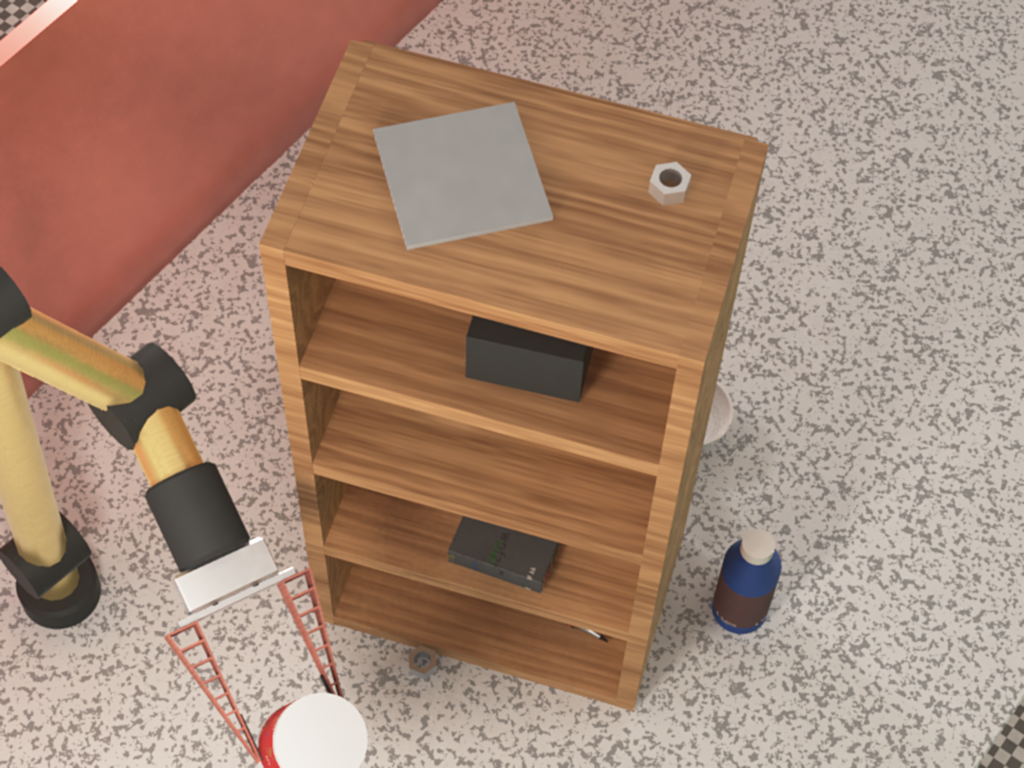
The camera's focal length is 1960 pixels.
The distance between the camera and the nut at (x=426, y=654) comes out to one hundred eighty-six centimetres.
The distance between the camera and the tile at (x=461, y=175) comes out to one hundred thirty-seven centimetres.
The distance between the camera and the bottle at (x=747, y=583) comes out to one hundred eighty centimetres.
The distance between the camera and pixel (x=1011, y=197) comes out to two hundred sixteen centimetres.
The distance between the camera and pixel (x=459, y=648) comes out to one hundred eighty-five centimetres.
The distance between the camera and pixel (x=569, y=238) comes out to one hundred thirty-five centimetres.
